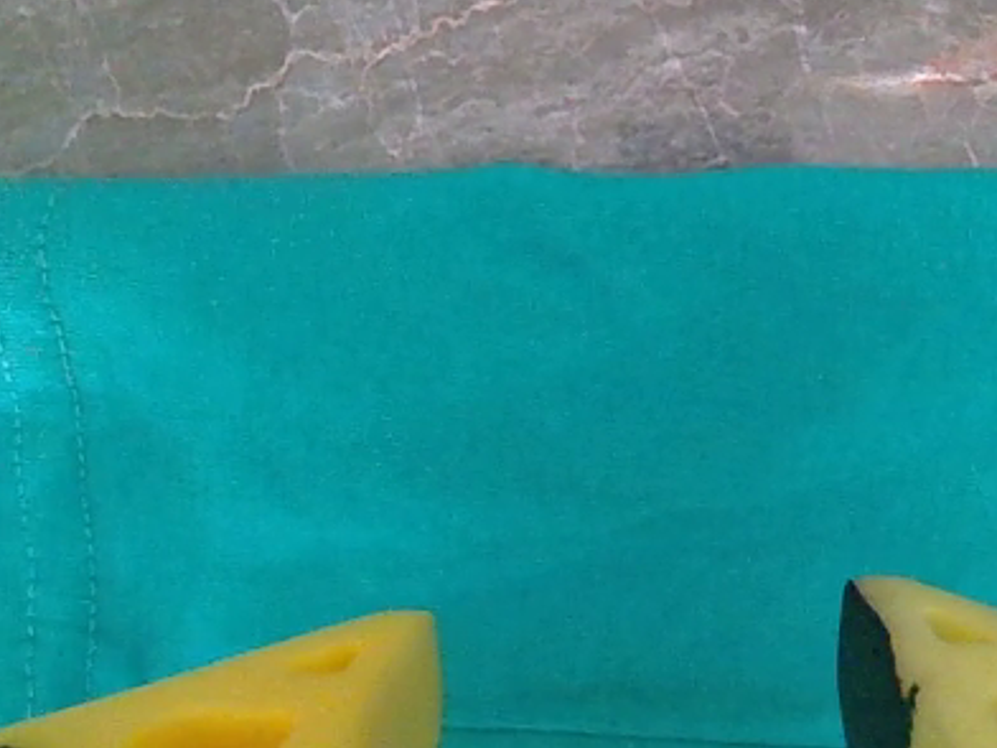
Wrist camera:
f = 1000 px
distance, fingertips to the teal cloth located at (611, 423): 2.6 centimeters
